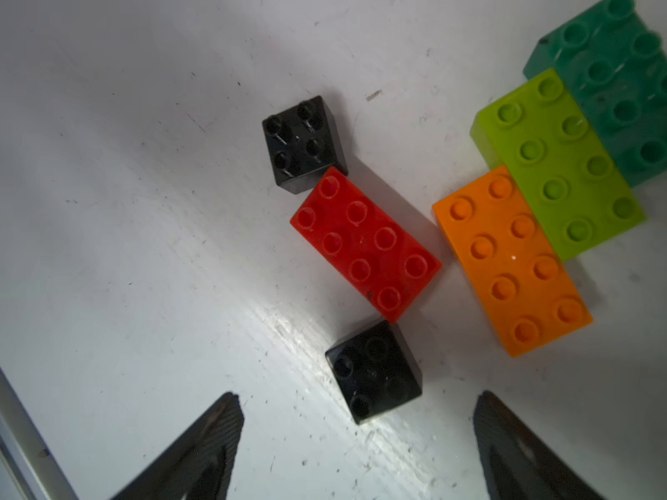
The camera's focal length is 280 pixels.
(1) Calculate the distance from the point at column 484, row 268 to the point at column 98, row 104. I need it in cm. Leave out the unit.
Solution: 24.9
(2) Need to know the nearer one: the point at column 98, row 104 or the point at column 174, row 422.
Solution: point at column 174, row 422
(3) What's the range from the camera to the point at column 515, row 16 in cm? Leave out the unit.
Solution: 12.2
(4) How far away from the viewer does the point at column 494, row 414 sit in cm? Leave out the unit.
Solution: 7.9
(5) Find which of the point at column 484, row 268 and the point at column 333, row 466 lies farther from the camera.
Solution: point at column 333, row 466
(6) please estimate depth for the point at column 506, row 388
I need it in cm. Leave out the unit.
Solution: 11.9
